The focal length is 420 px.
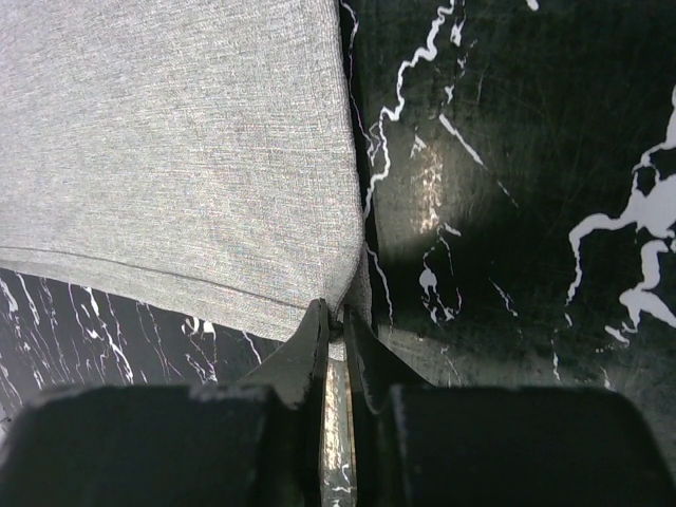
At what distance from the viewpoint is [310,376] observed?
8.3cm

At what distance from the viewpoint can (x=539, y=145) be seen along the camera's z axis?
101mm

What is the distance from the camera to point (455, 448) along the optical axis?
0.102 ft

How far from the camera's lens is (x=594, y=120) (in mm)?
93

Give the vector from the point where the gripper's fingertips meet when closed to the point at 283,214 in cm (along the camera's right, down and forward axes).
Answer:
(-2.0, -3.5, 0.2)

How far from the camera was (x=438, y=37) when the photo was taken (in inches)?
4.12

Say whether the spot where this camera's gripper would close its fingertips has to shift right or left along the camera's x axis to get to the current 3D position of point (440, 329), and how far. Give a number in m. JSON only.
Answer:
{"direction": "right", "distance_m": 0.034}

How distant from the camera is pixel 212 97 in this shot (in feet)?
0.494

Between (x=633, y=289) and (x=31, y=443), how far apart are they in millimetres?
118

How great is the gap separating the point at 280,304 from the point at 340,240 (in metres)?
0.046

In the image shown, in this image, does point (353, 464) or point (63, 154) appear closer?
point (353, 464)

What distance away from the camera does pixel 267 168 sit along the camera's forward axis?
0.148m

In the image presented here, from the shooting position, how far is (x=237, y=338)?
0.204 meters

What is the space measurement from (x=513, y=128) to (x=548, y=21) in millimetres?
24

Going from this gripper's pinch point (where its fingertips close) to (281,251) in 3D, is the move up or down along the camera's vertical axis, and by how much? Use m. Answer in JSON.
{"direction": "up", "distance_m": 0.022}

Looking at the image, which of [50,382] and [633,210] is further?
[50,382]

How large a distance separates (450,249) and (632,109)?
0.055m

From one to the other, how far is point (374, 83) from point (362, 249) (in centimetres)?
5.2

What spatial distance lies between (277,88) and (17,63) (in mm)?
188

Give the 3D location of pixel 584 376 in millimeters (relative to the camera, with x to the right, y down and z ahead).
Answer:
(68, 33, 115)

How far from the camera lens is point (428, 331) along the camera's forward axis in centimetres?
13.9

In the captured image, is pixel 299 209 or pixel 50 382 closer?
pixel 299 209

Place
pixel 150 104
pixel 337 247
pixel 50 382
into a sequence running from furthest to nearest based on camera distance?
1. pixel 50 382
2. pixel 150 104
3. pixel 337 247

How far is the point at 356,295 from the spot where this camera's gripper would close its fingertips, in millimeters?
9

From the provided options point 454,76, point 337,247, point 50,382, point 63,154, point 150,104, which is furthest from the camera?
point 50,382

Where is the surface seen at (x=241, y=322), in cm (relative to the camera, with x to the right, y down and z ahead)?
(-4.7, 3.0, 19.2)

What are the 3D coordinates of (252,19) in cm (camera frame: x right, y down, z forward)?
(-2.8, -7.6, 13.0)
